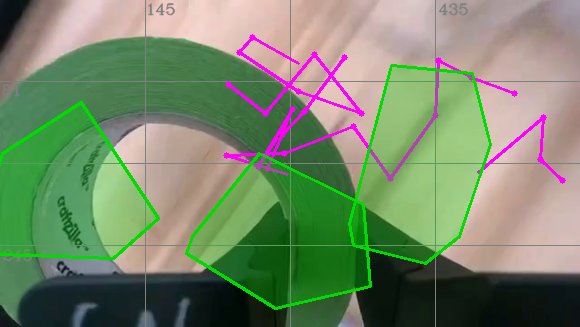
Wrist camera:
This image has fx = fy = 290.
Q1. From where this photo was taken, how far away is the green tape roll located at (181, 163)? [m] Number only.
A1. 0.182

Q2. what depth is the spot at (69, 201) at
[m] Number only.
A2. 0.098

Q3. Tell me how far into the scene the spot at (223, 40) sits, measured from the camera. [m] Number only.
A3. 0.180

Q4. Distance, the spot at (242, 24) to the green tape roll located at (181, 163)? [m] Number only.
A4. 0.094

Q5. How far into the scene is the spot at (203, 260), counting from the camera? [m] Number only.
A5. 0.181

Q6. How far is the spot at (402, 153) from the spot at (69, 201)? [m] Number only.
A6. 0.160

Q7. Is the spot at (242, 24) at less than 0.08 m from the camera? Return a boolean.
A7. false

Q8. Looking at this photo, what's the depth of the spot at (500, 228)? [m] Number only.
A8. 0.168

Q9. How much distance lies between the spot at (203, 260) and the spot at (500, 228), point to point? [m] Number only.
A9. 0.177

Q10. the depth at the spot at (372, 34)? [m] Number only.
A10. 0.174

